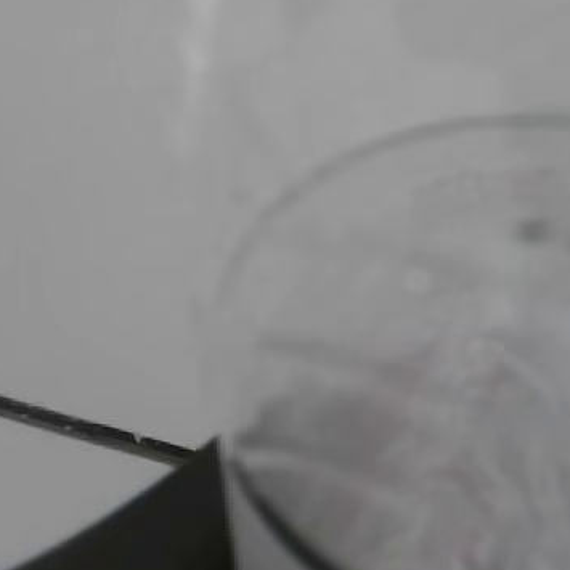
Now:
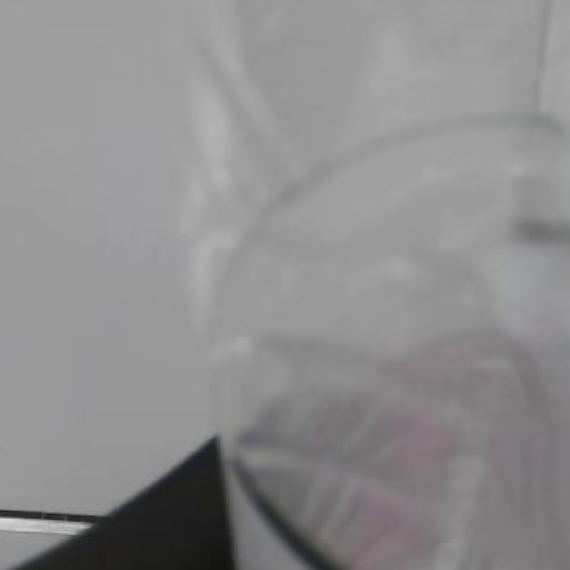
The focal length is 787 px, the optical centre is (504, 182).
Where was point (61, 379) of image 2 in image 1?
out of view
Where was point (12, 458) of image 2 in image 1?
out of view
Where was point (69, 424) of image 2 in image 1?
out of view
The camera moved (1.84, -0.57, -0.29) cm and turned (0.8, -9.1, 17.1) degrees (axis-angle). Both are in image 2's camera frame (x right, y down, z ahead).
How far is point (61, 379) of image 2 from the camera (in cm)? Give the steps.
Match in image 1: out of view, so can't triangulate
Estimated depth ~ 24.9 cm
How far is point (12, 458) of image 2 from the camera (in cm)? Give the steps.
Match in image 1: out of view, so can't triangulate
Estimated depth ~ 25.1 cm
